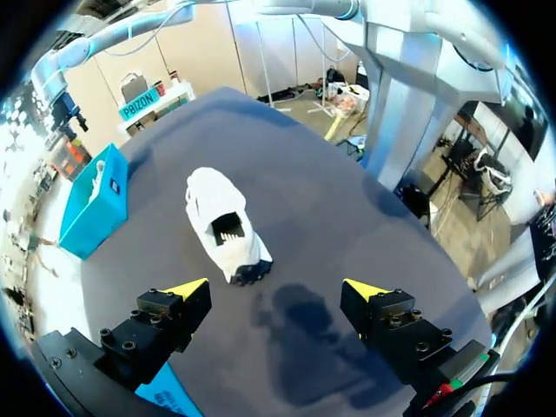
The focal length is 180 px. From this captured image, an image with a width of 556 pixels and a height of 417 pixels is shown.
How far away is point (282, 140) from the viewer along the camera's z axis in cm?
52.2

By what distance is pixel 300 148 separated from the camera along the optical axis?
19.50 inches

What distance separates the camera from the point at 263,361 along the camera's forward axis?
9.47 inches

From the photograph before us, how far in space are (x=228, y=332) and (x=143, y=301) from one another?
27.5 centimetres

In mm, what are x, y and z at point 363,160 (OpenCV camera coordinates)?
(426, -257, 808)

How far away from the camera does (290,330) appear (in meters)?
0.269

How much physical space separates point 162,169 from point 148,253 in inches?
11.86

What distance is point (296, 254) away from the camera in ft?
1.122

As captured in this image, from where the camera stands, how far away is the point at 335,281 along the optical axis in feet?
1.004

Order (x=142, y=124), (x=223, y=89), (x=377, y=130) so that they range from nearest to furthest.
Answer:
(x=377, y=130)
(x=223, y=89)
(x=142, y=124)

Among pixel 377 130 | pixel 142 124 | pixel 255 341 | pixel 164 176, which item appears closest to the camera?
pixel 255 341

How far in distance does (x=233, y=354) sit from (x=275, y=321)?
0.346 feet

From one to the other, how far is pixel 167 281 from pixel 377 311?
0.406m

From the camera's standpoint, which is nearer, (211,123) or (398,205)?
(398,205)

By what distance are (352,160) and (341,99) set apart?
1964mm

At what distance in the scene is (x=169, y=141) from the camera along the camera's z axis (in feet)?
2.047

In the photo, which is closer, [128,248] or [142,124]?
[128,248]

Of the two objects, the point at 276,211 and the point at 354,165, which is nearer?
the point at 276,211

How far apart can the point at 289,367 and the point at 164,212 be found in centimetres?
46.5

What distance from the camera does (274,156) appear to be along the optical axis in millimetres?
486

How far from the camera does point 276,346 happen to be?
0.255 m

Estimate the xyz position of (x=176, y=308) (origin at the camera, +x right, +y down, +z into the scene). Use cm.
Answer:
(-4.8, 4.6, 7.0)

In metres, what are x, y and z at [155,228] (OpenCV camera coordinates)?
(-0.321, 0.043, 0.408)
